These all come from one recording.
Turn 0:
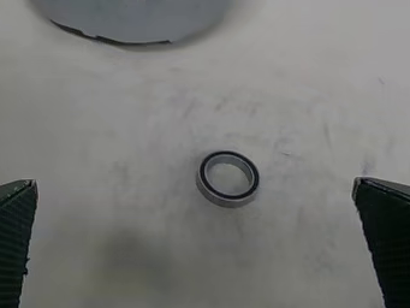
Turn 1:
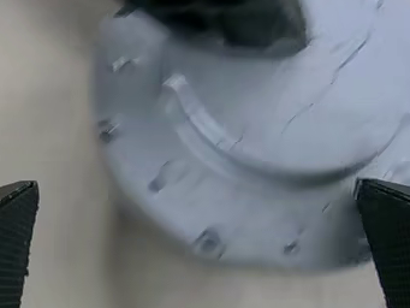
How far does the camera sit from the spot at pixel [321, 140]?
11.0 centimetres or so.

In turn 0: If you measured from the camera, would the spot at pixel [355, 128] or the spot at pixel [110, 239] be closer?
Should be the spot at pixel [110, 239].

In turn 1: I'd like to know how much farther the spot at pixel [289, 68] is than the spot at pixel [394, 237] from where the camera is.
2.4 centimetres.

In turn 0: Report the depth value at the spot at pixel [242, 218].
14.8 centimetres.

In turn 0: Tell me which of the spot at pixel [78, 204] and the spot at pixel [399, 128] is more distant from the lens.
The spot at pixel [399, 128].

